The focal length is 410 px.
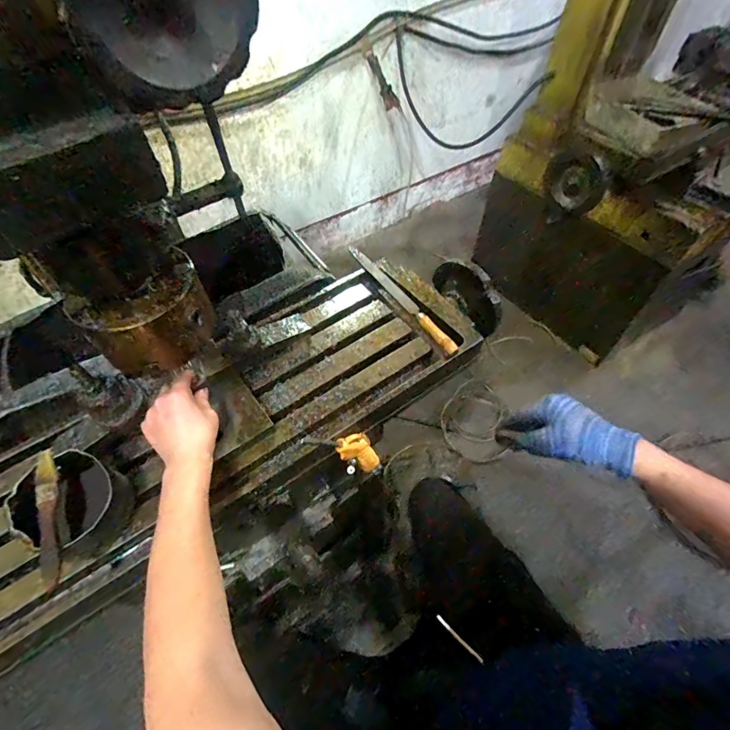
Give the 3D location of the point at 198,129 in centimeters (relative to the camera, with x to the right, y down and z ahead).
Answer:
(-56.7, -79.6, 139.0)

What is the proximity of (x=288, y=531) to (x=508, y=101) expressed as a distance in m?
2.454

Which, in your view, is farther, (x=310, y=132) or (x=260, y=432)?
(x=310, y=132)

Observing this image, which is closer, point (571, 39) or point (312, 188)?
point (571, 39)

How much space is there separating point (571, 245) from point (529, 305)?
419 mm

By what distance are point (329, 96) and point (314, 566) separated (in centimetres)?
167.1

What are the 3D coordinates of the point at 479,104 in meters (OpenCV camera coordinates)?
(0.564, -1.285, 2.093)

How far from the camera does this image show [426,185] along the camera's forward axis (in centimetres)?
228.2

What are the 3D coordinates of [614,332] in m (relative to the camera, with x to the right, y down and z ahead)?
(1.072, -0.136, 1.802)

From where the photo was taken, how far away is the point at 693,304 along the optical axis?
1582 millimetres

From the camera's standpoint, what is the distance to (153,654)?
265 mm

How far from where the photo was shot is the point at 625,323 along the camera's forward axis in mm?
1745

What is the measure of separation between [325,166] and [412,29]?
0.597 meters

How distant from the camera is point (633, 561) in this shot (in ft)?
3.954

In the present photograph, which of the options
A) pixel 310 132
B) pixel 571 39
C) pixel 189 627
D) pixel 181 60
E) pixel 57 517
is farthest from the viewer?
pixel 310 132

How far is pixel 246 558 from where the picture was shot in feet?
1.931

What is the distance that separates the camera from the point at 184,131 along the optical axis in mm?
1381

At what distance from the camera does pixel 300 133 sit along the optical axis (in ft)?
5.394

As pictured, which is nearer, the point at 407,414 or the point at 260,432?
the point at 260,432

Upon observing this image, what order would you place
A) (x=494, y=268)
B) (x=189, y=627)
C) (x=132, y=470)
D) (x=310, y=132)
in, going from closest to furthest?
1. (x=189, y=627)
2. (x=132, y=470)
3. (x=310, y=132)
4. (x=494, y=268)

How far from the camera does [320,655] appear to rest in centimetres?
55.9

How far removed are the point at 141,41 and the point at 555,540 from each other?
1.458m

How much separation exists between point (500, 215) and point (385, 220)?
646mm
